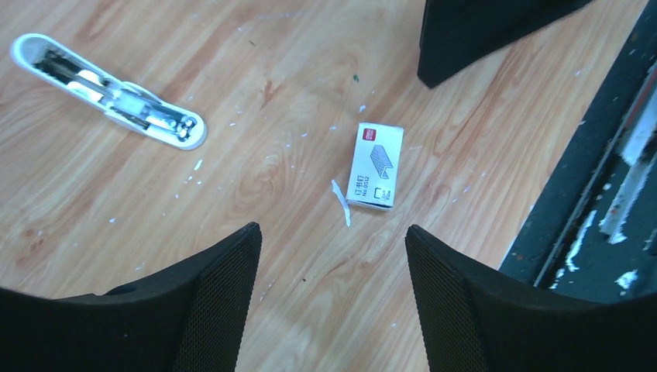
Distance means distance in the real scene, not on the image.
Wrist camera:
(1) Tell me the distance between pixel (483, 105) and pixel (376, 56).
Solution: Close to 8.8 cm.
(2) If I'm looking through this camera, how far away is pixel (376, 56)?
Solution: Looks like 25.7 cm.
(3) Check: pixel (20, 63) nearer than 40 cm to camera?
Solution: yes
